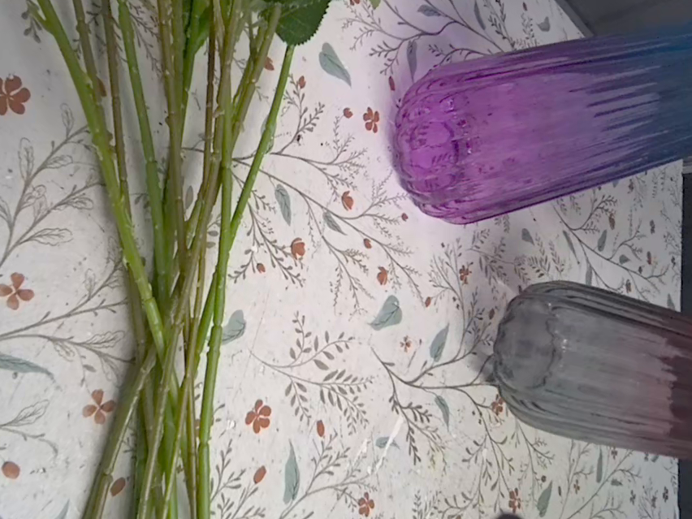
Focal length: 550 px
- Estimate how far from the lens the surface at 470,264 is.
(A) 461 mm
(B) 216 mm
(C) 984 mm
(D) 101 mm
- A
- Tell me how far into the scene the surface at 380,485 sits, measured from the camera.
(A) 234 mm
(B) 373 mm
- B
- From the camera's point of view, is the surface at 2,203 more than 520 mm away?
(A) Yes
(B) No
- B
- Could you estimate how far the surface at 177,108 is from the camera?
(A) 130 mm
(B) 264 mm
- B
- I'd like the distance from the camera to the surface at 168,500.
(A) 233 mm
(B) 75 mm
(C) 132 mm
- A
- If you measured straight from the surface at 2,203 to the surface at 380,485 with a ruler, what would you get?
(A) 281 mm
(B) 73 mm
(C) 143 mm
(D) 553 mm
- A
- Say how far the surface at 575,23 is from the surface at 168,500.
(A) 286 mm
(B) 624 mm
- B
